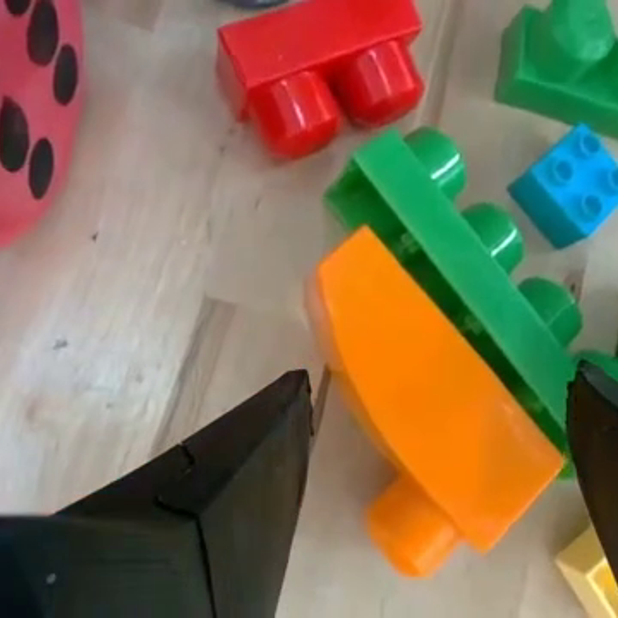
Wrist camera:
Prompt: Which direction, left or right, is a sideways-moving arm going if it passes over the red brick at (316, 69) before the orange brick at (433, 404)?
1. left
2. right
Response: 2. right

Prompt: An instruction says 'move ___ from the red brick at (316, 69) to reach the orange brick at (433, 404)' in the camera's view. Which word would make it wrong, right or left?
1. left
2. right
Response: 1. left

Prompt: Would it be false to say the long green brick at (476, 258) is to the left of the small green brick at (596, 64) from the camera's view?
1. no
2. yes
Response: 1. no

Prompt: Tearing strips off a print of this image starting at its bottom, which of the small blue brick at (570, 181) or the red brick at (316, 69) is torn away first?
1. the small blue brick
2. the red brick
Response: 1. the small blue brick

